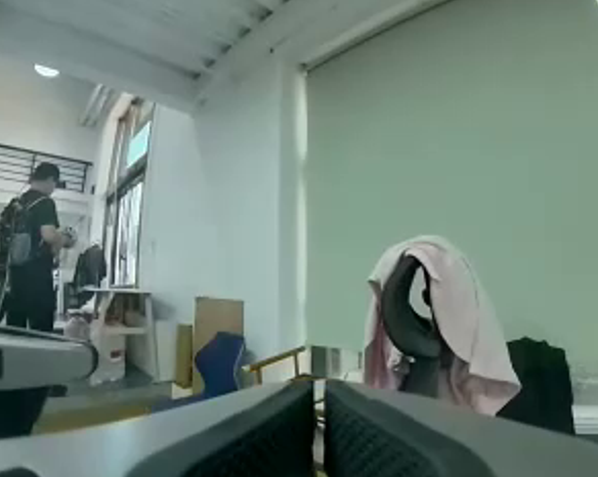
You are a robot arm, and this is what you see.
(1) How far away does the surface at <140, 330> sit from the point where this was shot?
Solution: around 2.41 meters
(2) Camera distance of the surface at <408, 70>?
Solution: around 1.49 meters
(3) How far back from the lens is the garment at <453, 299>? (Use "not visible" if it's out of view.)
Solution: around 0.48 meters
